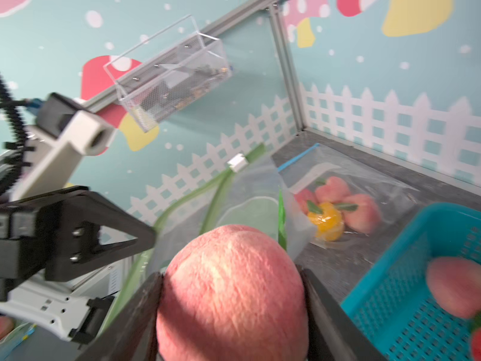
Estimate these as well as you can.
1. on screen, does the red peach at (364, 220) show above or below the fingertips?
above
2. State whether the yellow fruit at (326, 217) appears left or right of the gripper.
right
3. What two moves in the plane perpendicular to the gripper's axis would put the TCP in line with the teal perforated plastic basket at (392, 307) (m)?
right: 0.244 metres, down: 0.217 metres
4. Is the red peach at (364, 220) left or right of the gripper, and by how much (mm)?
right: 256 millimetres
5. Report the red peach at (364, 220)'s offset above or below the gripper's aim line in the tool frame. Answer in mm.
down: 159 millimetres
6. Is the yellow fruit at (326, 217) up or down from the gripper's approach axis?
down
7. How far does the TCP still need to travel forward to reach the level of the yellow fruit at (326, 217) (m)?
~0.271 metres
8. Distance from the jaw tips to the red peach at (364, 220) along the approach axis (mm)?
~252 millimetres
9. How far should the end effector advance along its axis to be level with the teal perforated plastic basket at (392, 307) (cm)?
~13.0 centimetres
